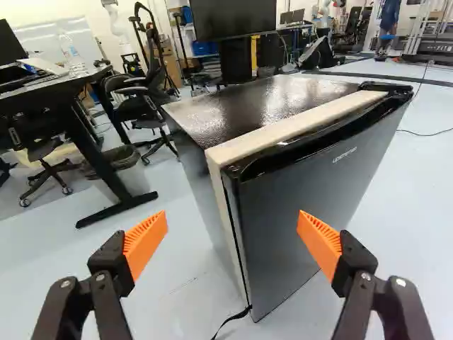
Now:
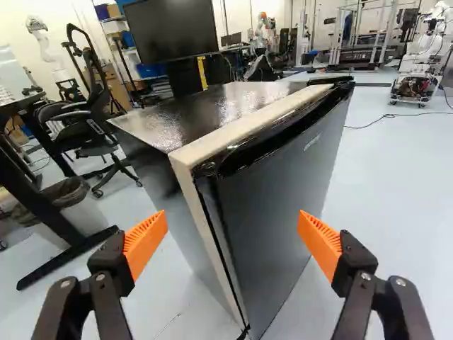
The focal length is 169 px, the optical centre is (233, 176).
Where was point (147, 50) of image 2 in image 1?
[203, 27]
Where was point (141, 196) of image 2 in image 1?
[179, 170]
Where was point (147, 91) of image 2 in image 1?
[198, 69]
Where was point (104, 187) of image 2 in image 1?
[151, 156]
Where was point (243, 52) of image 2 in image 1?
[303, 31]
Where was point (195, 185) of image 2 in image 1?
[221, 180]
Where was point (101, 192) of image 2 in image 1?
[148, 160]
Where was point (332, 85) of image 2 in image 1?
[386, 93]
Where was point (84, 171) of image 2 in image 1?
[137, 140]
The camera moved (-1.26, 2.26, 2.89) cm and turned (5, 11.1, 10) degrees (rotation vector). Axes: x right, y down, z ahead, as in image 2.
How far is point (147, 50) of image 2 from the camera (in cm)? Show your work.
Same point in image 1: (203, 27)
Lens distortion: small
Corrected for the turn = (203, 27) rotated by (-5, -11.1, -10) degrees = (146, 53)
Parallax in y = 53 − 50 = 3 px, too small to triangulate
Depth ≈ 289.1 cm
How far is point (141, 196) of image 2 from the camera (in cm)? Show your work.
Same point in image 1: (179, 170)
Lens distortion: small
Corrected for the turn = (179, 170) rotated by (-5, -11.1, -10) degrees = (141, 198)
Parallax in y = 198 − 196 = 2 px, too small to triangulate
Depth ≈ 140.0 cm
